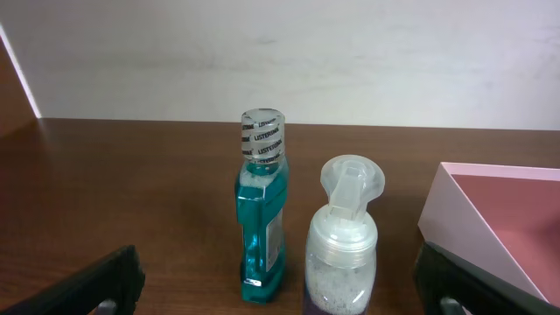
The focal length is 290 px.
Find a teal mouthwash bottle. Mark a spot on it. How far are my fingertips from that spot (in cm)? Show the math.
Where the fingertips would meet: pixel (278, 258), depth: about 9.5 cm
Teal mouthwash bottle: pixel (261, 218), depth: about 20.6 cm
Ahead = object depth - fingertip depth = 20.6 - 9.5 = 11.1 cm
Right of the fingertips: about -1.3 cm
Down from the fingertips: about 1.0 cm
Straight-line distance = sqrt(ahead^2 + right^2 + down^2) = sqrt(11.1^2 + (-1.3)^2 + 1.0^2) = 11.2 cm
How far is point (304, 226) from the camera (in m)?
0.350
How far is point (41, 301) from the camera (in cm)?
6.0
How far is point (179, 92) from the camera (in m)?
0.594
